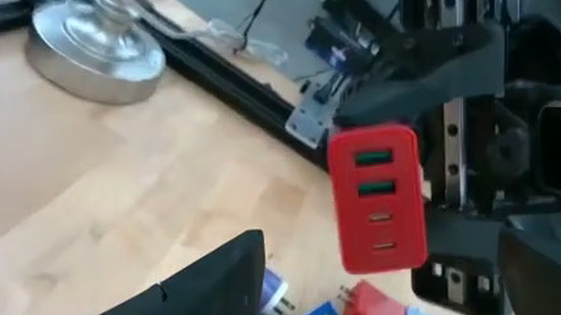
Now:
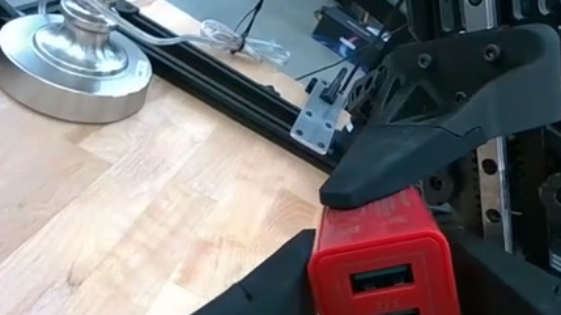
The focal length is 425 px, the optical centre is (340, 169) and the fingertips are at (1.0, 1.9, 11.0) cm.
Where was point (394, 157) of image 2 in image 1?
[385, 98]
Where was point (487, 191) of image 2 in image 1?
[449, 150]
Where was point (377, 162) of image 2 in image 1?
[373, 100]
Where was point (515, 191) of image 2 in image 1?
[471, 152]
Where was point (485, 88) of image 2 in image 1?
[451, 62]
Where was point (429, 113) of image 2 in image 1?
[410, 79]
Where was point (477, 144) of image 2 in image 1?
[443, 101]
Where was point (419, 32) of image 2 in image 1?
[407, 26]
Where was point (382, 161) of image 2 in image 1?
[376, 100]
